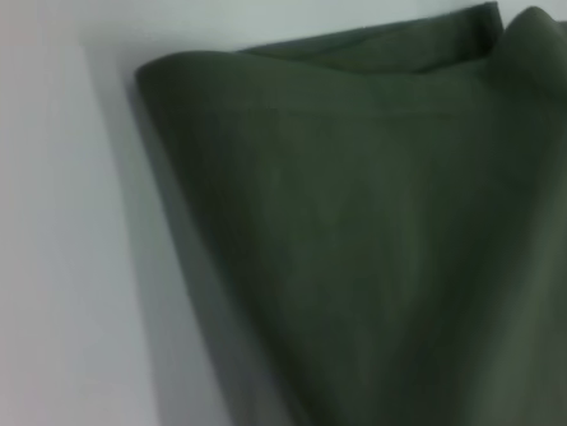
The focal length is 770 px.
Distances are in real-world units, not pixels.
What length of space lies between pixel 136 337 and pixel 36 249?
3.4 cm

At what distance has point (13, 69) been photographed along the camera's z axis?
188 millimetres

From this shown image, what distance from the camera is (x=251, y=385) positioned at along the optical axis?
220 mm

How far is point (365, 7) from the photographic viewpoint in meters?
0.306

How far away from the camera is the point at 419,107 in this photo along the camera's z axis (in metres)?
0.290

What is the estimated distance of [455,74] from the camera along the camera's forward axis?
12.41 inches

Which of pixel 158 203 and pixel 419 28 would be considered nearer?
pixel 158 203

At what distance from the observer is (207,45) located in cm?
23.9

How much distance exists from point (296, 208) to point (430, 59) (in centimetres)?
13.2

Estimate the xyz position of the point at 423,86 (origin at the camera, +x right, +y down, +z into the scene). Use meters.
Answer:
(0.054, -0.049, 0.298)

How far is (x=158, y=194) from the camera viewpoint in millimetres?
211

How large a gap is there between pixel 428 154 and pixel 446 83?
0.044 meters

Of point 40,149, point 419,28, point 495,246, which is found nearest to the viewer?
point 40,149

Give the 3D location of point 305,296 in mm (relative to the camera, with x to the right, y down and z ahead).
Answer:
(6, 23, 215)

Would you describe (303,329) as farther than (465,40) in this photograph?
No

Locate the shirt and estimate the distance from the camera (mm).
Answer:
[422, 267], 248 mm

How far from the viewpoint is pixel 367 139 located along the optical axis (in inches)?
10.28

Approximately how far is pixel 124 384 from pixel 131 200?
4.7 cm
